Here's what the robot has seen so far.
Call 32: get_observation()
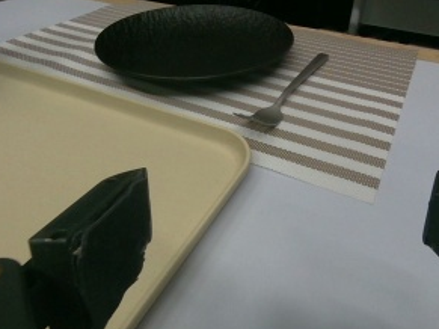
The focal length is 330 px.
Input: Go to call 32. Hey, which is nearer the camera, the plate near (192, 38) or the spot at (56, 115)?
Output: The spot at (56, 115)
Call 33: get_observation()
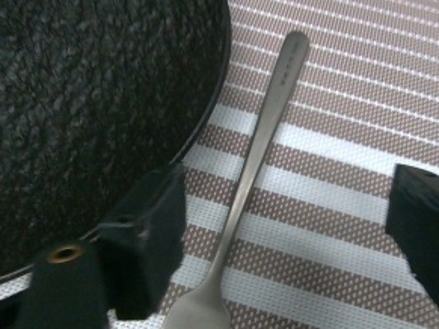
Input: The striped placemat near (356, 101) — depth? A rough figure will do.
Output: 15 centimeters
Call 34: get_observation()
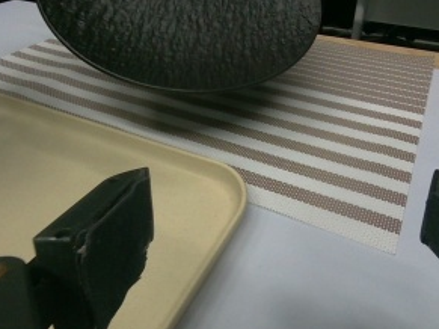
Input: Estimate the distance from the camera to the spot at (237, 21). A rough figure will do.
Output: 28 centimeters
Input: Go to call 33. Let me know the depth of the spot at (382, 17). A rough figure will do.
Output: 17 centimeters
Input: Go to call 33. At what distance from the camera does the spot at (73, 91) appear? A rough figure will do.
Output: 15 centimeters
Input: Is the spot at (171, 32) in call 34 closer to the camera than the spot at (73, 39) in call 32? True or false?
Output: True
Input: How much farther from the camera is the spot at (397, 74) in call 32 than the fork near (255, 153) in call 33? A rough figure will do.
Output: 18 centimeters
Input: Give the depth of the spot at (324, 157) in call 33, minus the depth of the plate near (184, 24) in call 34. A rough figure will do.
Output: -13 centimeters
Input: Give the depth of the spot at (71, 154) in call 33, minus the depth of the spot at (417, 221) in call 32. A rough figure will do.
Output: -5 centimeters
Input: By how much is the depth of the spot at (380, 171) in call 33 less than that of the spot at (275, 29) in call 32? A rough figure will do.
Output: 23 centimeters
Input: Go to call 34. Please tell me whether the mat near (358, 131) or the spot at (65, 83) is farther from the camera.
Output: The spot at (65, 83)
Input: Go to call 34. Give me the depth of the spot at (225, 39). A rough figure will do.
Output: 27 centimeters
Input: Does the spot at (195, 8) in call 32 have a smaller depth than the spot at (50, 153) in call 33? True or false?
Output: False
